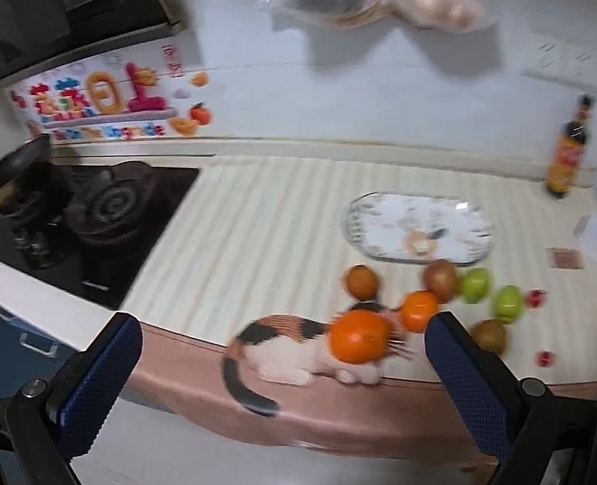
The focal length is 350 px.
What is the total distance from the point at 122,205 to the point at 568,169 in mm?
970

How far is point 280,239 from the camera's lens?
611mm

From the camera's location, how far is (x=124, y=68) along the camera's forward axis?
64.8cm

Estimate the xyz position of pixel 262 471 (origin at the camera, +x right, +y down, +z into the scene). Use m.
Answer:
(-0.110, 0.779, 0.970)

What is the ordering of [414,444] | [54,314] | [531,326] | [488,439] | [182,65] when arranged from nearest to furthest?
1. [488,439]
2. [414,444]
3. [531,326]
4. [54,314]
5. [182,65]

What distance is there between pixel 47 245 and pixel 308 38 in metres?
0.730

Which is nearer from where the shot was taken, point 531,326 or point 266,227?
point 531,326

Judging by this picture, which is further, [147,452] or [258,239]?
[147,452]

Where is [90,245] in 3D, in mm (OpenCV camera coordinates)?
(-443, 14, 636)

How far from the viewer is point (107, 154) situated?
0.860 meters

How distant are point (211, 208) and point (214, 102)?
24.0 cm

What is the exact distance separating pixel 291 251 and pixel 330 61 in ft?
1.184

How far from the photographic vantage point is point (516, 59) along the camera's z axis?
472 millimetres

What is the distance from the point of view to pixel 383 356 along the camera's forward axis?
1.496 ft

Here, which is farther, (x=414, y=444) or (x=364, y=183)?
(x=364, y=183)

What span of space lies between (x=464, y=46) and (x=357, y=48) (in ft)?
0.654

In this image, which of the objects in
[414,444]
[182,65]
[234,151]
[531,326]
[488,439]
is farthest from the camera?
[234,151]

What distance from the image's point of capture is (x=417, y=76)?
560mm

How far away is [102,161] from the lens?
85.2cm

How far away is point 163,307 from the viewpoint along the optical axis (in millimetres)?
537

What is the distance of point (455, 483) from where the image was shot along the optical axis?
860 mm

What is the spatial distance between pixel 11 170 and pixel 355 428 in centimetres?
99.9

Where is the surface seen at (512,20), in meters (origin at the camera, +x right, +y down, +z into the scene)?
(0.384, -0.374, 0.418)
